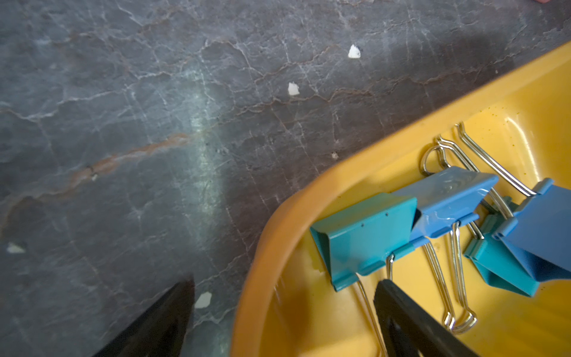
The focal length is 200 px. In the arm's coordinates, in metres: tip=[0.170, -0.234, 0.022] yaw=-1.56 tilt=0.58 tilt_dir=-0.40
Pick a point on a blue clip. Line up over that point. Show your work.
Blue clip: at (449, 194)
Where the gripper would land: (278, 279)
Gap right in the picture ≈ 0.085 m
Gap up in the picture ≈ 0.042 m
Picture right, in the arm's axes = (cos(yaw), sin(yaw)) = (cos(-1.56), sin(-1.56)) = (0.011, -1.000)
Picture up, in the arm's axes = (-sin(yaw), cos(yaw)) = (1.000, 0.011)
Move = gap right * picture right + gap up * picture up = 0.085 * (0.011, -1.000) + 0.042 * (1.000, 0.011) = (0.043, -0.085) m
Goal = tip + move = (0.170, -0.234) + (0.043, -0.085) = (0.213, -0.319) m
Length of the move = sqrt(0.043^2 + (-0.085)^2) = 0.095 m
Lined up to begin with (within 0.02 m)? 0.095 >= 0.02, so no
